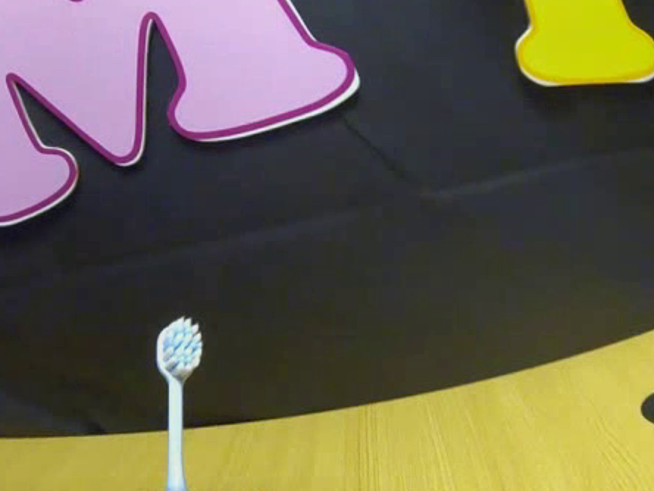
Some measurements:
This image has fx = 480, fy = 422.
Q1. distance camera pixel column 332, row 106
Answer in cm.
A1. Pixel column 332, row 106 sits about 34.9cm away.

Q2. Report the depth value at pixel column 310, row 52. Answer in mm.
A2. Estimated at 333mm.

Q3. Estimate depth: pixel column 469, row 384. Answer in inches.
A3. Close to 17.2in.

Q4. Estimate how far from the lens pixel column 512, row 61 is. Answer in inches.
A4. Roughly 13.5in from the viewpoint.

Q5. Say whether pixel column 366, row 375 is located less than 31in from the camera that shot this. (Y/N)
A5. Y

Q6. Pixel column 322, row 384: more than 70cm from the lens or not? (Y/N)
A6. N

